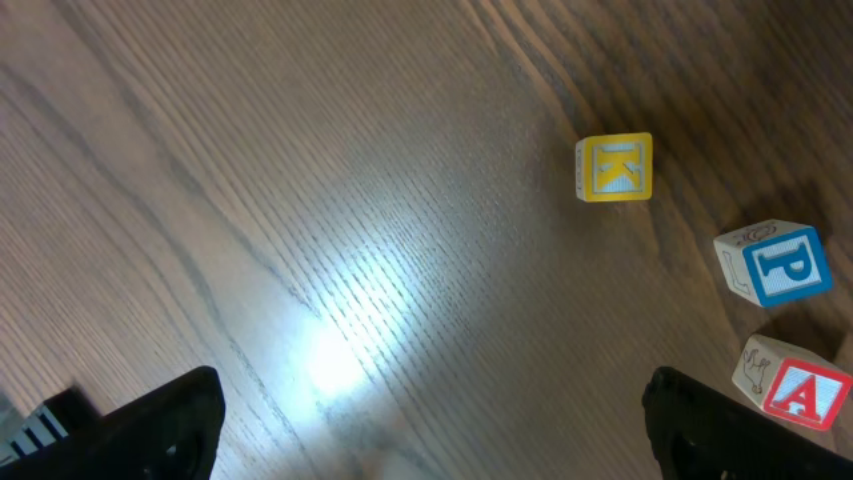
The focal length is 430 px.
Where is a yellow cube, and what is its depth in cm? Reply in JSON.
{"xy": [611, 155], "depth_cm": 19.8}
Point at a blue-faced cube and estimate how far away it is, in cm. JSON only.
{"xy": [771, 258], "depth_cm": 19.1}
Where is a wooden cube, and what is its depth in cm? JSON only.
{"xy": [789, 380], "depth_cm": 19.7}
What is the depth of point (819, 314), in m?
0.218
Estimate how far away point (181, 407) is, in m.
0.081
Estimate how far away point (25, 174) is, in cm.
30.5
